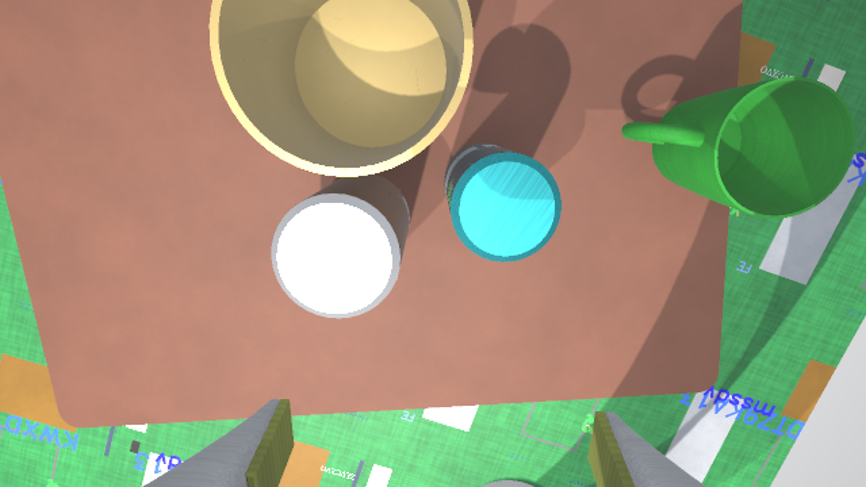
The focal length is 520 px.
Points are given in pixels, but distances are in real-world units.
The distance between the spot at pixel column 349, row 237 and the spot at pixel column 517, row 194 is 85 millimeters.
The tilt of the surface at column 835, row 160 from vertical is 1°.
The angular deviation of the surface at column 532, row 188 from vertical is 90°.
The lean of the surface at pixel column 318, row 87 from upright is 90°.
